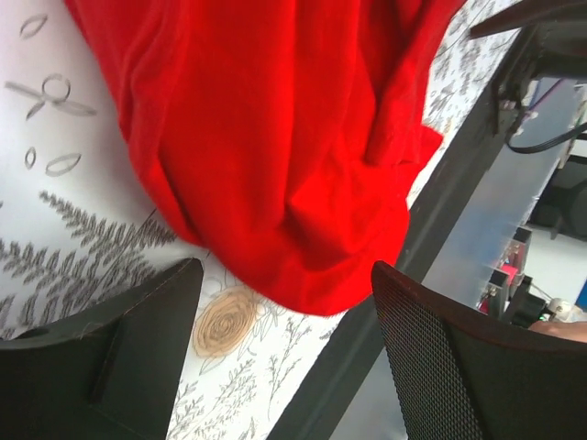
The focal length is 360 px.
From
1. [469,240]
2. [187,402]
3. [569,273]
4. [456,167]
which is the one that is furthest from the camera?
[569,273]

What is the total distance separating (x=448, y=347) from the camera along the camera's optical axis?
0.076 metres

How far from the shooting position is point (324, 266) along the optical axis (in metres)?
0.170

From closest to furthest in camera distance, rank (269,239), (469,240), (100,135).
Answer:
(100,135), (269,239), (469,240)

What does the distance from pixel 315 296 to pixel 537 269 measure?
2131 mm

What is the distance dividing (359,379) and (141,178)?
331 millimetres

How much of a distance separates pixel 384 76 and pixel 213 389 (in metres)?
0.174

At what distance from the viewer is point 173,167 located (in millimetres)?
100

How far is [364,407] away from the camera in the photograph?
1.310 feet

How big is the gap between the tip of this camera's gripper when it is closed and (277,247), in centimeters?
0.8

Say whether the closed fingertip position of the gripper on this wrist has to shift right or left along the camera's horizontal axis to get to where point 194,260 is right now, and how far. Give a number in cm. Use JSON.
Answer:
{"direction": "left", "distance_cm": 3.5}

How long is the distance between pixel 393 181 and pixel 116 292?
133mm

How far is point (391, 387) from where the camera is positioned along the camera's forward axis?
45.2 centimetres

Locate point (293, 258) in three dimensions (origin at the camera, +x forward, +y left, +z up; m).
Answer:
(0.162, -0.003, -0.016)

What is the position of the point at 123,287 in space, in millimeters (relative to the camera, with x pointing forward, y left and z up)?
(132, 60, -24)

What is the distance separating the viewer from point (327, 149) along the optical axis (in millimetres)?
125

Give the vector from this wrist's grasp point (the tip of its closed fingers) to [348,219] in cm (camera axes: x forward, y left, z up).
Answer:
(0.4, -2.8, 2.0)

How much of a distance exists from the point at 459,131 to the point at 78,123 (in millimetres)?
303

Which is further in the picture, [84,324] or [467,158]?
[467,158]

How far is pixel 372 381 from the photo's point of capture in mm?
388

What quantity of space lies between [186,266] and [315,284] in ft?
0.229

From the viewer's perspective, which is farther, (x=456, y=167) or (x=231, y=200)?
(x=456, y=167)

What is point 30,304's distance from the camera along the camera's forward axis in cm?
11.0

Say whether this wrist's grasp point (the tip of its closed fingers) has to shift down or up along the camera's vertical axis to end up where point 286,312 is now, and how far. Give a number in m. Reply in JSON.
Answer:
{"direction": "down", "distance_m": 0.035}

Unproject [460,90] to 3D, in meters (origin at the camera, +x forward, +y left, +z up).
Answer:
(0.286, -0.140, 0.107)

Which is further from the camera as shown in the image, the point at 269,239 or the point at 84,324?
the point at 269,239

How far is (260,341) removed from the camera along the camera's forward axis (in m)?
0.207
